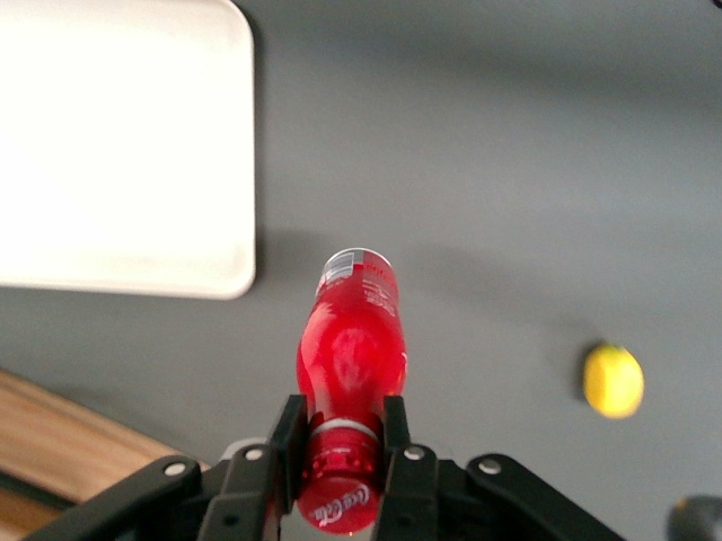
From where this photo was taken, how far away is the coke bottle located at (352, 339)? Tell me briefly.
Answer:
Depth: 0.179 m.
From where this photo was taken, how far away is the point at (538, 188)? Tell me briefly.
Answer:
Depth: 0.419 m.
From where this photo was taken, how far away is the point at (266, 255)? Tell me briefly.
Answer:
Depth: 0.434 m.
